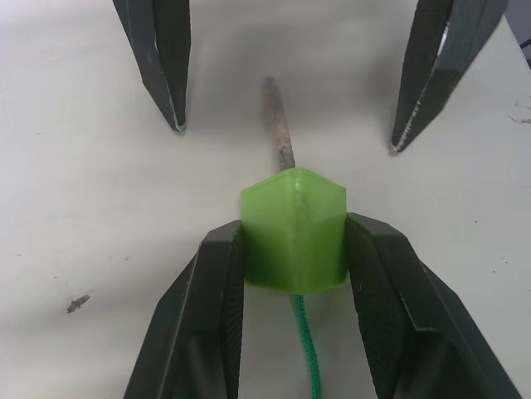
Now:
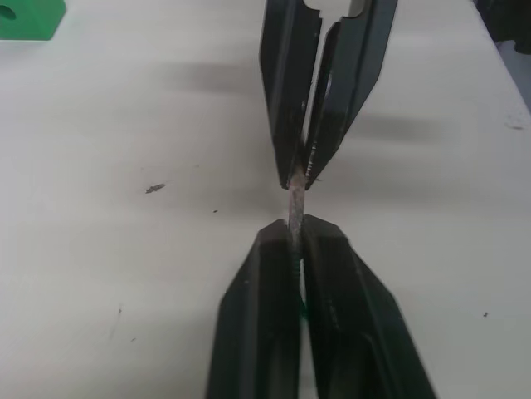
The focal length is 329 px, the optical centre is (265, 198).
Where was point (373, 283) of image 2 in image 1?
on the gripper
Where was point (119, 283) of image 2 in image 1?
out of view
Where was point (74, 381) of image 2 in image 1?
out of view
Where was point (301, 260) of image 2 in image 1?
on the gripper
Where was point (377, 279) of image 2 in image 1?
on the gripper
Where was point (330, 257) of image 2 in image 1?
on the gripper
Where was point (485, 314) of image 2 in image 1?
out of view
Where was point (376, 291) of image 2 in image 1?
on the gripper
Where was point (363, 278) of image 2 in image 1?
on the gripper
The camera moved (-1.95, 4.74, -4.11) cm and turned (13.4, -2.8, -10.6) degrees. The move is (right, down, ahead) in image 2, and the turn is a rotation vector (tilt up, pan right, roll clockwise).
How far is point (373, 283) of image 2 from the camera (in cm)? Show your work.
Match in image 1: it moves with the camera, so can't triangulate
Depth ≈ 6.9 cm
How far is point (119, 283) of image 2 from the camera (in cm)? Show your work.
Match in image 1: out of view, so can't triangulate
Depth ≈ 10.6 cm
